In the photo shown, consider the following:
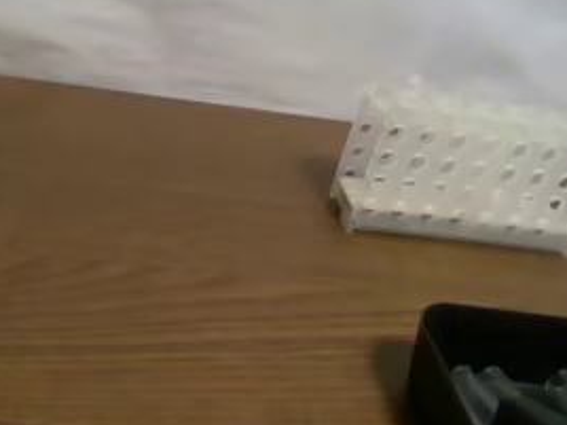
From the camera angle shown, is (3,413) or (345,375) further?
(345,375)

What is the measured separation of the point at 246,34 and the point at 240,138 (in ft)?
0.320

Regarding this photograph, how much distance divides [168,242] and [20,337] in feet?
0.414

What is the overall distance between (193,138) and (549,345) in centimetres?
30.1

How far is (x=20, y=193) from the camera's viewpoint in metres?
0.435

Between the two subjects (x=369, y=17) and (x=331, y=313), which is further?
(x=369, y=17)

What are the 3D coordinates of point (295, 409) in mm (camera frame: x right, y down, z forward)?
(4, 96, 345)

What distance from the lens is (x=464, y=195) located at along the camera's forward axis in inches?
20.26

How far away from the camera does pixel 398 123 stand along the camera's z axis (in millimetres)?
479

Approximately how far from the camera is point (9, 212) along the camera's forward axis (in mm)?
414

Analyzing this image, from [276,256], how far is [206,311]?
0.079 meters

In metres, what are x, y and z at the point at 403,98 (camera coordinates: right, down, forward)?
(0.080, -0.080, 0.498)

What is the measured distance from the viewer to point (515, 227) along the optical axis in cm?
53.3

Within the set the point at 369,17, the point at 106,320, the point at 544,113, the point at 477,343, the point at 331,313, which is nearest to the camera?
the point at 106,320

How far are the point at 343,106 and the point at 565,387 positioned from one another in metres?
0.337

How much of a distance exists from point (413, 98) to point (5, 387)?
13.23 inches

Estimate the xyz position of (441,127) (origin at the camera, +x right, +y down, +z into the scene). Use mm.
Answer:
(102, -57, 486)

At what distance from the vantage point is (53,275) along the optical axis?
1.232 ft

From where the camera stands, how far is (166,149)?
0.538 meters

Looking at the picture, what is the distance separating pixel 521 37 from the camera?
0.662 m

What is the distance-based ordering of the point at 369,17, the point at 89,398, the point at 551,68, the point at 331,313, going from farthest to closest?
1. the point at 551,68
2. the point at 369,17
3. the point at 331,313
4. the point at 89,398

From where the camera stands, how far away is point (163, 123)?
575 millimetres

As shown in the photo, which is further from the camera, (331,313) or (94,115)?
(94,115)
